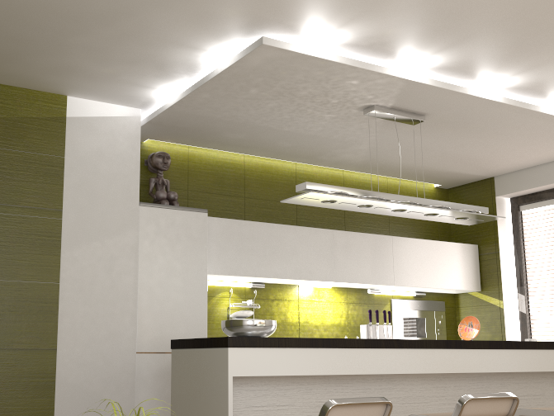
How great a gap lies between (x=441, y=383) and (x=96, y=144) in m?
2.72

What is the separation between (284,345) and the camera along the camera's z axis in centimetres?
382

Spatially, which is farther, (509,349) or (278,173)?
(278,173)

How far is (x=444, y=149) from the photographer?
236 inches

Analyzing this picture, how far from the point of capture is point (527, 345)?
4.86 meters

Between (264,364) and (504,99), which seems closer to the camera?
(264,364)

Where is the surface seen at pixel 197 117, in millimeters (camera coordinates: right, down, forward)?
(-550, -626, 5057)

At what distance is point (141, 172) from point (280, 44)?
6.53ft

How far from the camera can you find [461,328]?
5.37m

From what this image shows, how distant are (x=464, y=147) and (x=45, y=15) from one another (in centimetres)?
352

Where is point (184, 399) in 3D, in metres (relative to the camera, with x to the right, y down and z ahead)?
(-0.51, 1.05, 3.97)

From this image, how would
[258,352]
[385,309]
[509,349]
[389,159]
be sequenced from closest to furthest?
[258,352] → [509,349] → [389,159] → [385,309]

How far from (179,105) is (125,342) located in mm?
1604

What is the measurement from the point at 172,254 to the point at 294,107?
131cm

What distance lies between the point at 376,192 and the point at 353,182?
77.4 inches

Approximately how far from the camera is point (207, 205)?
19.1 ft

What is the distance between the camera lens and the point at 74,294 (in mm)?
4606

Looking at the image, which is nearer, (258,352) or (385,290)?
(258,352)

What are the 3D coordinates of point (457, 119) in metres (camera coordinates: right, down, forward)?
(1.26, -0.62, 5.23)

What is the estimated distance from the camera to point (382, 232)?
22.3 ft

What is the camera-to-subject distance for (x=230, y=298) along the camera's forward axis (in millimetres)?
5784

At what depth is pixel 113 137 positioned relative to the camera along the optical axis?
4950mm

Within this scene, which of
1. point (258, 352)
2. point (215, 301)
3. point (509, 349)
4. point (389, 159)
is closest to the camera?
point (258, 352)
